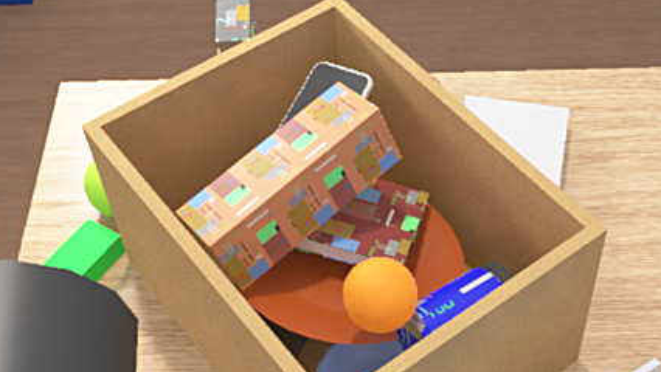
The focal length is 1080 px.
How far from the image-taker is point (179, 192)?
1.168m

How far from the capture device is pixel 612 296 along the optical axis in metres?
1.137

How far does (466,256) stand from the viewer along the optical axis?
116.4 cm

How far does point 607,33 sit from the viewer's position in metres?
2.312

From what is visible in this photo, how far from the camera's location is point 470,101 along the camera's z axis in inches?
50.63

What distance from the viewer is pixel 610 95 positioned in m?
1.327

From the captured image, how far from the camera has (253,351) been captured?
909 millimetres

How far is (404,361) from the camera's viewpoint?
0.852 metres

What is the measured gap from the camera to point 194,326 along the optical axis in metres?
1.079
